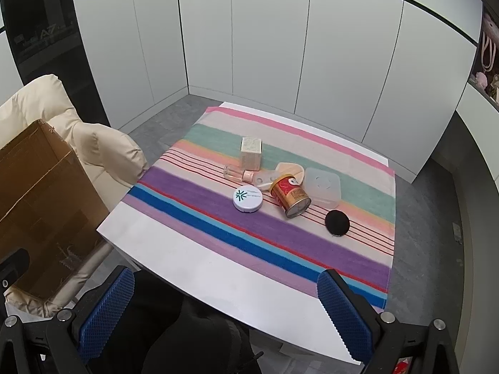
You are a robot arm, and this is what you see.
Which is wider when you consider the real objects, the round white compact at pixel 248,197 or the striped cloth at pixel 184,192?
the striped cloth
What is the camera-frame offset (left/right, up/down, forward/back) of the round white compact at pixel 248,197 relative to the striped cloth at pixel 184,192? Round it.
right by 13 centimetres, down by 1 centimetre, back by 3 centimetres
